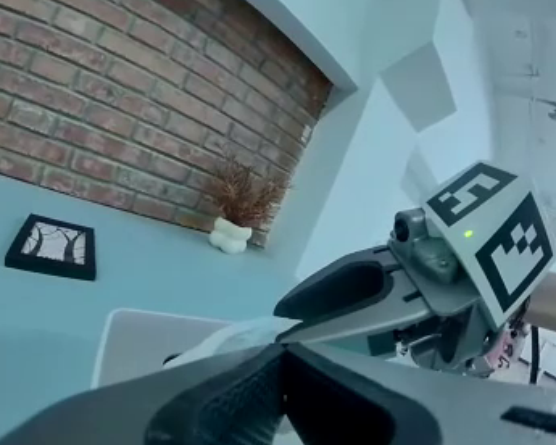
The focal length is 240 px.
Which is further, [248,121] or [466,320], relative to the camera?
[248,121]

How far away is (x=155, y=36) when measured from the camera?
19.12 inches

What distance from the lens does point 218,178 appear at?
72.4cm

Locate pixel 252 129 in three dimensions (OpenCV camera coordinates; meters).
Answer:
(-0.081, -0.293, 0.739)

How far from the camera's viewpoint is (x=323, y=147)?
829mm

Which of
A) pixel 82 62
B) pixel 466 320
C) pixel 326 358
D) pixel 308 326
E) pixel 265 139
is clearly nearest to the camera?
pixel 326 358

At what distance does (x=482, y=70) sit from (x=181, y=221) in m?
2.723

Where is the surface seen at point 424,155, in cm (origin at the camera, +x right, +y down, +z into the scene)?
(82.4, -37.9, 122.7)

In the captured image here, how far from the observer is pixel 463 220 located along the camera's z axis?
0.120m

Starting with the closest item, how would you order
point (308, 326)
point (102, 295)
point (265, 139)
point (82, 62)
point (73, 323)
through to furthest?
1. point (308, 326)
2. point (73, 323)
3. point (102, 295)
4. point (82, 62)
5. point (265, 139)

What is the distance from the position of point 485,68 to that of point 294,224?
2.553 m

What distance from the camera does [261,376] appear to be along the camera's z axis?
0.083 meters

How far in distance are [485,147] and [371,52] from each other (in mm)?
2410

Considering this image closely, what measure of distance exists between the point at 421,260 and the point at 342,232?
72.8 centimetres

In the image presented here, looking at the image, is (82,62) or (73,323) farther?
(82,62)

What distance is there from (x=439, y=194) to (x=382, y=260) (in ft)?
0.219

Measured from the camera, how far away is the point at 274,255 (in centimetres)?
85.8

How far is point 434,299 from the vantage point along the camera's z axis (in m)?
0.123

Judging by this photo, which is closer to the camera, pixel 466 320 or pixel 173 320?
pixel 466 320

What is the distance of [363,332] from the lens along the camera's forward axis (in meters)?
0.136

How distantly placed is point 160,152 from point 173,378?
2.112 ft

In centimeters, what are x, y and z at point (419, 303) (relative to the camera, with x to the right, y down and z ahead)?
(8.4, 4.8, 12.9)

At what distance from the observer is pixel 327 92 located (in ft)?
2.843
